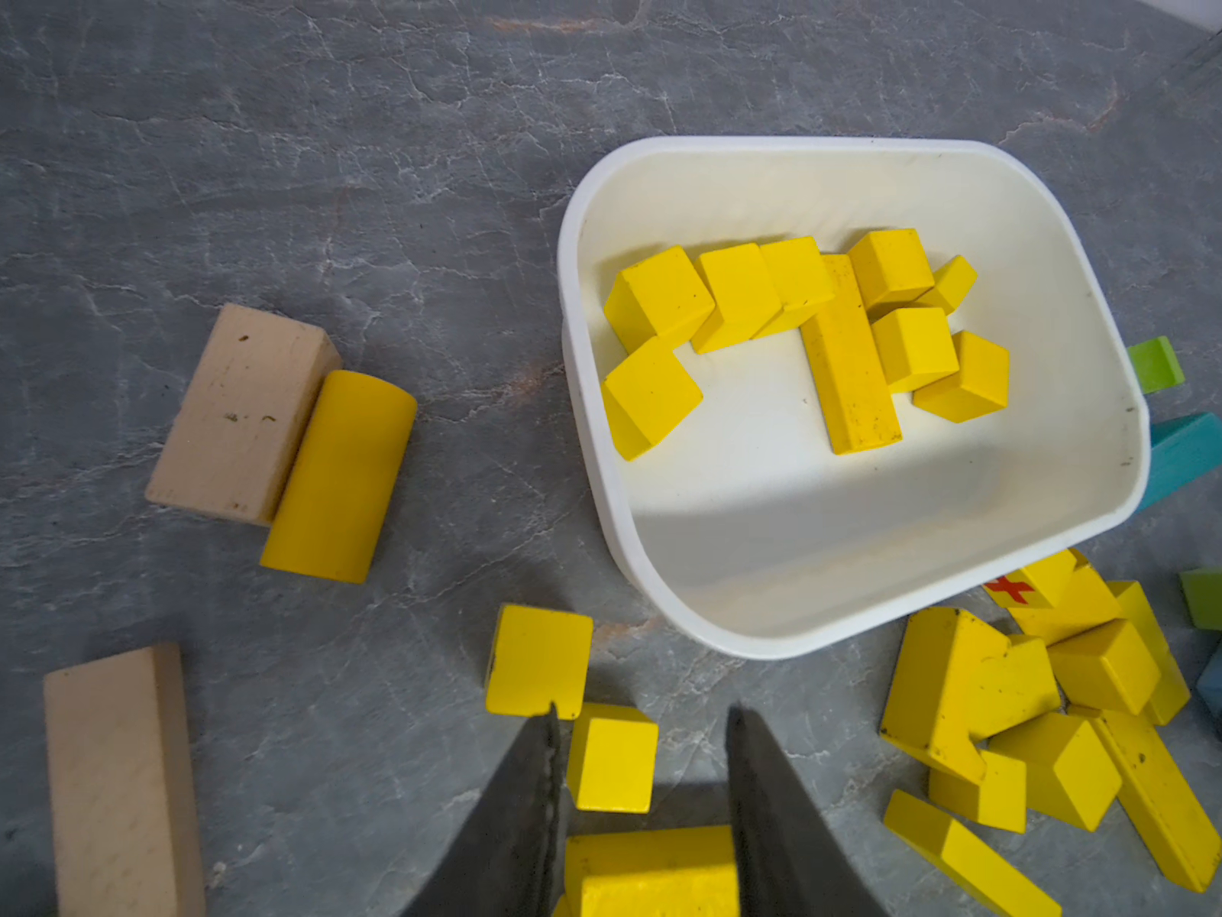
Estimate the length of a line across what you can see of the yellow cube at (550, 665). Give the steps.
True span ≈ 3.0 cm
Opposite edges: (491, 657), (586, 670)
Span in pixels = √((586 − 491)² + (670 − 657)²) = 96 px
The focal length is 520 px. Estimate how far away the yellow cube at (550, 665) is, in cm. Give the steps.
Depth = focal length × true span / span in pixels = 520 × 3.0 / 96 = 16.2 cm
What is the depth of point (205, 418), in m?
0.150
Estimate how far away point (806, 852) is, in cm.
6.3
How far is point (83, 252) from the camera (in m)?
0.175
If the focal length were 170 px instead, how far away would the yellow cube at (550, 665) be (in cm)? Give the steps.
Depth = focal length × true span / span in pixels = 170 × 3.0 / 96 = 5.3 cm
